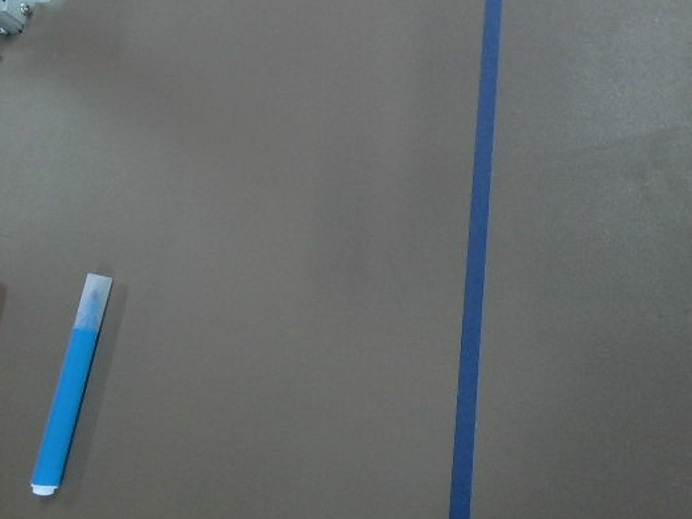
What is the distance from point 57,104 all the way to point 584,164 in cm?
38.3

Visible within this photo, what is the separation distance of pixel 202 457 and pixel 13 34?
1.255 ft

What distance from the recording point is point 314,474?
0.33m

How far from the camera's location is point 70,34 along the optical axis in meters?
0.48

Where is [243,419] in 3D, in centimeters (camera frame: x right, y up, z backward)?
(-5.8, -9.0, -35.0)

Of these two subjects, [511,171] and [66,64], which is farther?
[66,64]

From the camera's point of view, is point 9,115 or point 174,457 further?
point 9,115

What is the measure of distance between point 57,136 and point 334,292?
25.8 centimetres

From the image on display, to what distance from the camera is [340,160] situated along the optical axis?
14.80 inches

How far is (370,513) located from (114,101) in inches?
13.18

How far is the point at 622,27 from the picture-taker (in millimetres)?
340

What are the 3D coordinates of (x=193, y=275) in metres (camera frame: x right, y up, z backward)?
(-0.096, -0.010, -0.387)

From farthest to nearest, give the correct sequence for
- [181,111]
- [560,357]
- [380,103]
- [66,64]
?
[66,64]
[181,111]
[380,103]
[560,357]

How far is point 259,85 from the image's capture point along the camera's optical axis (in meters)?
0.41

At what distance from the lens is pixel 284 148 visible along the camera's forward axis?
39.1 centimetres

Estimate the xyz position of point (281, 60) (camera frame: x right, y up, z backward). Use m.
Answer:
(-0.044, 0.136, -0.411)

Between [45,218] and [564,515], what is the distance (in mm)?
381

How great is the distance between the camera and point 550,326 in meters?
0.31

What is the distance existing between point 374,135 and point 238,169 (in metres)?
0.09

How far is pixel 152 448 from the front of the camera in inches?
14.27

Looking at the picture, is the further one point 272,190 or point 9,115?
point 9,115

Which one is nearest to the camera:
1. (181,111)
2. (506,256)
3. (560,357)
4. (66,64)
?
(560,357)

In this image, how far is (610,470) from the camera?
0.932ft
